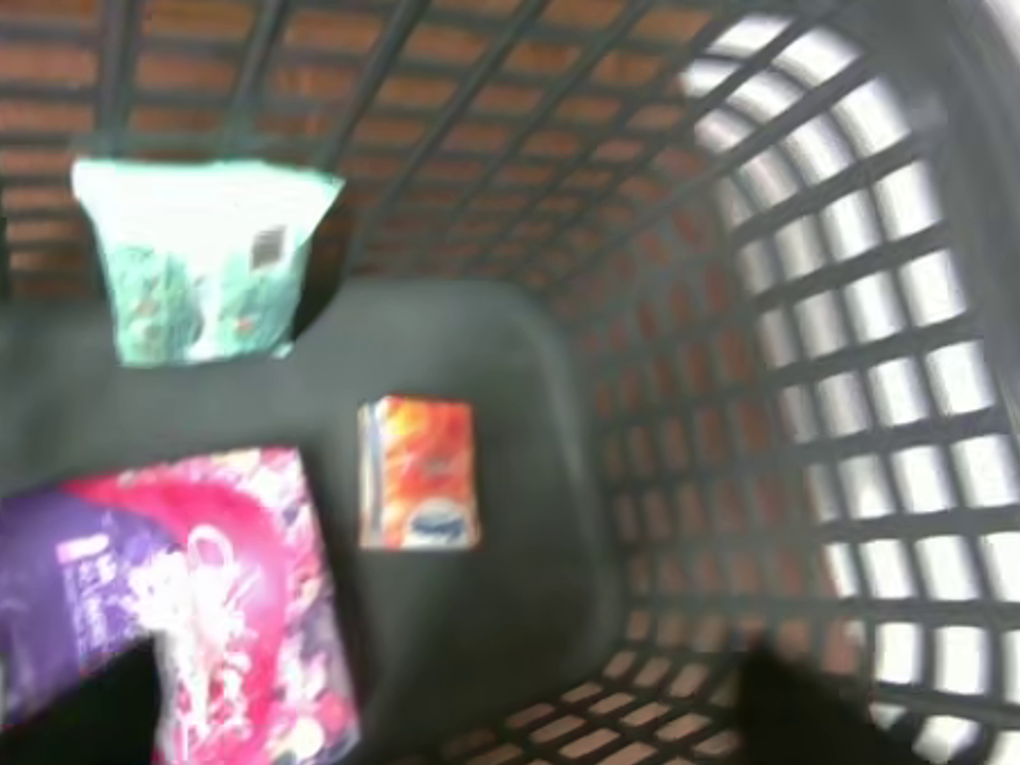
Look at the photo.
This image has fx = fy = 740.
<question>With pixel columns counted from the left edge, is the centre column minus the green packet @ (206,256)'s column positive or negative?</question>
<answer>positive</answer>
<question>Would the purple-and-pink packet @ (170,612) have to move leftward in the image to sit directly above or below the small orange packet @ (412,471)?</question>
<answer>no</answer>
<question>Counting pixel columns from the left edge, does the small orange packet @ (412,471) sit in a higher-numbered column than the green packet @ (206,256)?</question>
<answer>yes</answer>
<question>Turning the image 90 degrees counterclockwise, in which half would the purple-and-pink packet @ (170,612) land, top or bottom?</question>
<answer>bottom</answer>
